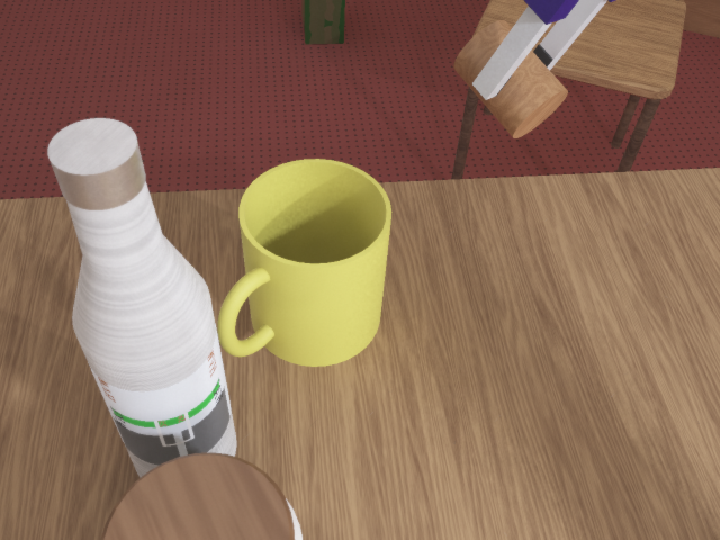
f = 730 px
Can you tell me which is farther away, the cylinder near column 522, row 88 or the mug near column 311, row 295? the cylinder
I need to know: is the bottle near column 140, row 304 over 70 centimeters from the camera? no
What distance is the point at column 56, row 75 from the camera at? Use cm. A rough figure will do. 220 centimeters
